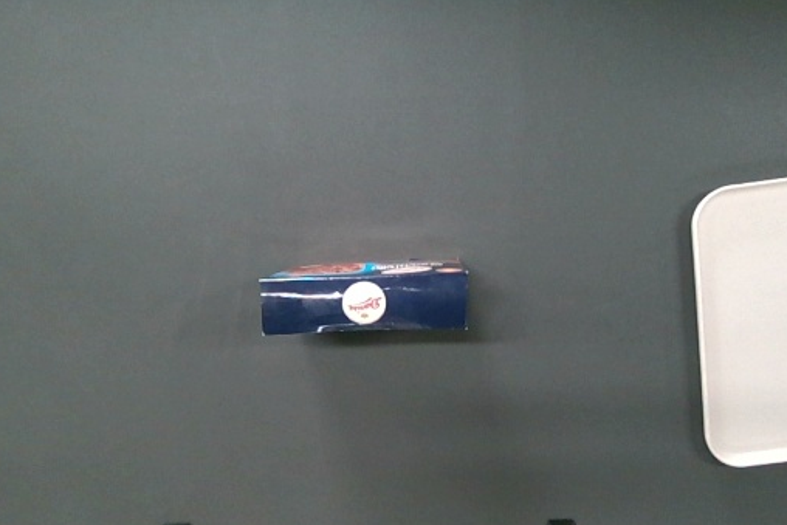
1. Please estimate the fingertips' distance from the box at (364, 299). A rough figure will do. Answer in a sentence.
The box is 28 cm away.
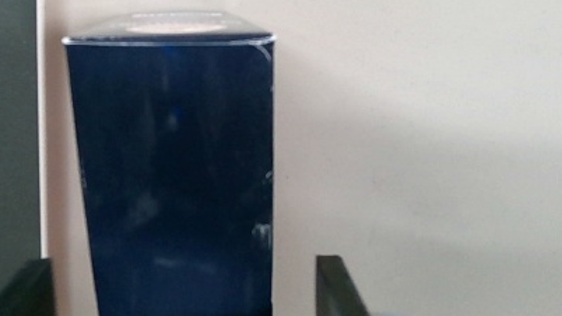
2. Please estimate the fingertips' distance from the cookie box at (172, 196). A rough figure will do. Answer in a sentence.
The cookie box at (172, 196) is 6 cm away.
